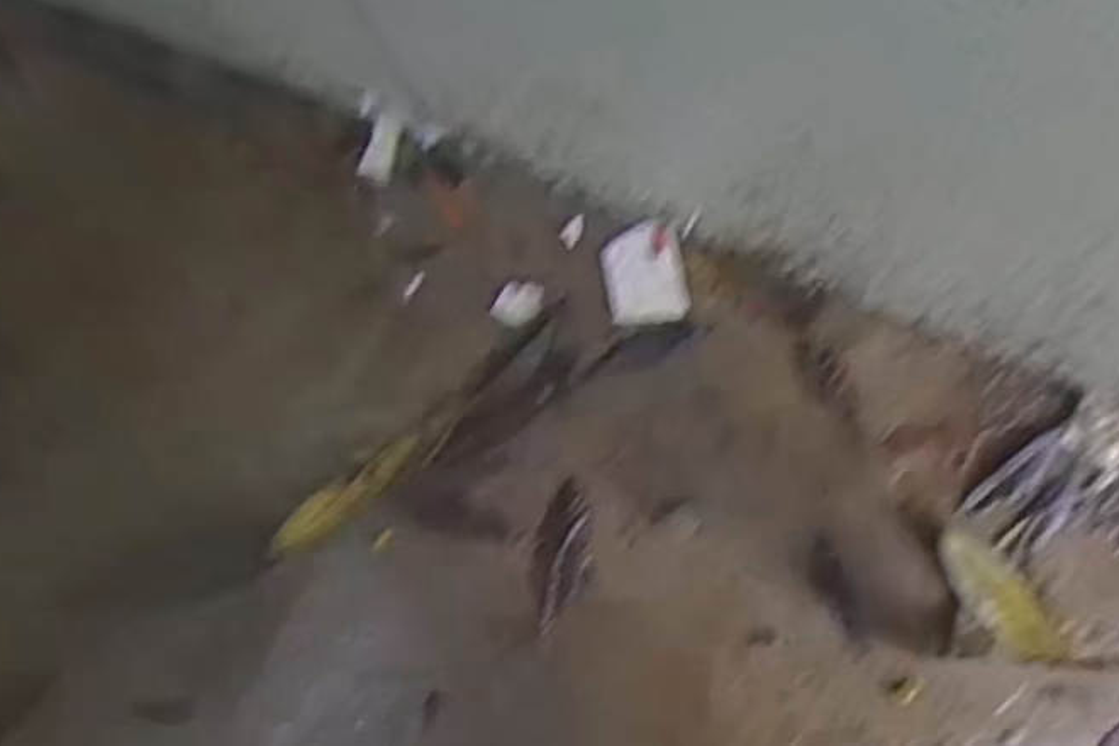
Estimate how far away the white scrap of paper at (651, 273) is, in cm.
73.7
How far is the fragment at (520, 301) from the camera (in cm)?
74.9
